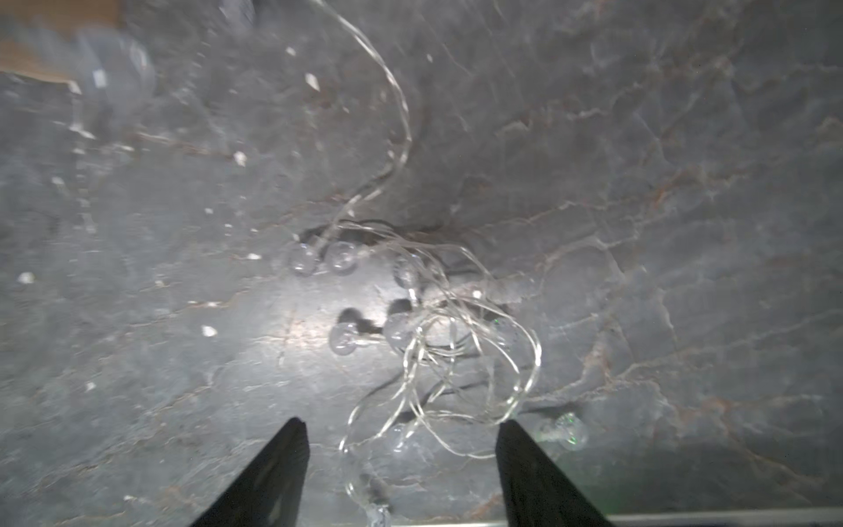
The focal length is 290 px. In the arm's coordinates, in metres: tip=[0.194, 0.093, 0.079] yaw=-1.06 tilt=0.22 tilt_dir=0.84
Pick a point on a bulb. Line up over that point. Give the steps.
Bulb: pixel (340, 255)
Going straight down, the gripper lands at: (418, 325)
Error right in the image ≈ -0.041 m
Error up in the image ≈ 0.037 m
Image right, in the arm's axes = (cos(yaw), sin(yaw)) = (cos(-1.06), sin(-1.06)) = (0.489, -0.872)
Image up, in the arm's axes = (-sin(yaw), cos(yaw)) = (0.872, 0.489)
Move = error right × image right + error up × image up = -0.041 × (0.489, -0.872) + 0.037 × (0.872, 0.489) = (0.012, 0.054) m
Goal = tip + move = (0.194, 0.093) + (0.012, 0.054) = (0.206, 0.147) m
Distance to move = √(0.012² + 0.054²) = 0.055 m
Already lined up (within 0.02 m)? 0.055 ≥ 0.02, so no
